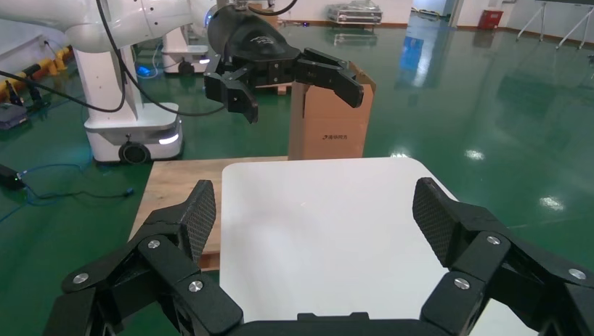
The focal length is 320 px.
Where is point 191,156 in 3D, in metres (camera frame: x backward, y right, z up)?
(-2.190, -0.732, 0.080)

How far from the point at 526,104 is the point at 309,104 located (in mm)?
2990

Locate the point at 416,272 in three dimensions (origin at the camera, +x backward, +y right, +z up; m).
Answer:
(-0.577, 0.219, -0.192)

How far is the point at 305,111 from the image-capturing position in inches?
47.08

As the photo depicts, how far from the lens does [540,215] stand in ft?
5.818

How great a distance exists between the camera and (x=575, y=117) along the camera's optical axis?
9.465ft

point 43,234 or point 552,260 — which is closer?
point 552,260

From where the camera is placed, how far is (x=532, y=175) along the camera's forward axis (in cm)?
209.9

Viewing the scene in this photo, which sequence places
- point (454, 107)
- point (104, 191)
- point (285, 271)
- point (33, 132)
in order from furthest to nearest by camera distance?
point (454, 107) > point (33, 132) > point (104, 191) > point (285, 271)

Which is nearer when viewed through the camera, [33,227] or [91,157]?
[33,227]

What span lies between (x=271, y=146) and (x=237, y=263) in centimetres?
176.0

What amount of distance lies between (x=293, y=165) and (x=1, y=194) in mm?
1886

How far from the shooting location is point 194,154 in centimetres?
221.7

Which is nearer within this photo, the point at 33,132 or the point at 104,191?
the point at 104,191

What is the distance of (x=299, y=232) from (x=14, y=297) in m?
1.302

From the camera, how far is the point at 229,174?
2.714 ft

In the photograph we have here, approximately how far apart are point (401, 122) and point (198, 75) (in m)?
2.324

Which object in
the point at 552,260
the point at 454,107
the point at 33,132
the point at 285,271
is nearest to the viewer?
the point at 552,260

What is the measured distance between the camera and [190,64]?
11.921 ft

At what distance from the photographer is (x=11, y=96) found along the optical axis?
279.1 centimetres

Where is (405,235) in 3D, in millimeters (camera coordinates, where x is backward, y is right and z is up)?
(-654, 224, -140)

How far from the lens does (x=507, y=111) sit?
298.3 cm

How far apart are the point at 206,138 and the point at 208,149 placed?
0.576 ft
